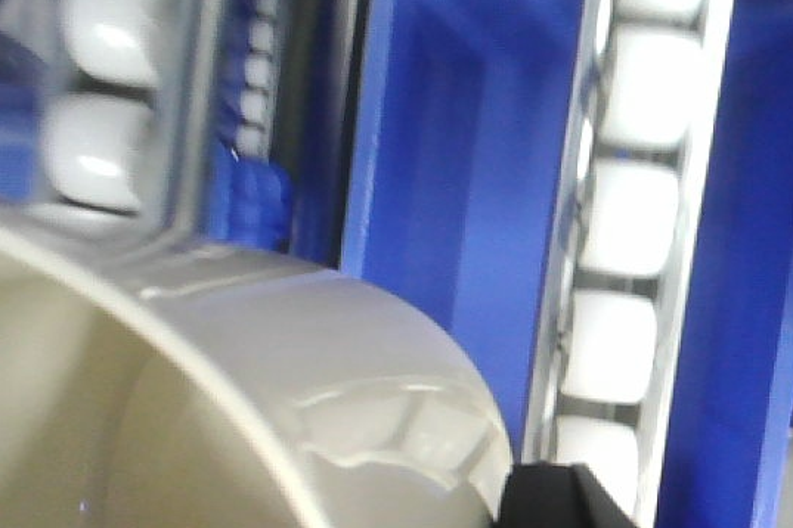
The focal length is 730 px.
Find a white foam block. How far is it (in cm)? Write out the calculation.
Location: (635, 204)
Edges: (622, 274), (640, 162)
Span in the image = √((640 − 622)² + (274 − 162)²) = 113 px
True span ≈ 3.2 cm
Depth = focal length × true span / span in the image = 730 × 3.2 / 113 = 20.7 cm
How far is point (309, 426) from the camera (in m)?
0.081
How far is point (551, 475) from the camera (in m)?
0.115
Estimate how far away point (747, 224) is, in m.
0.663
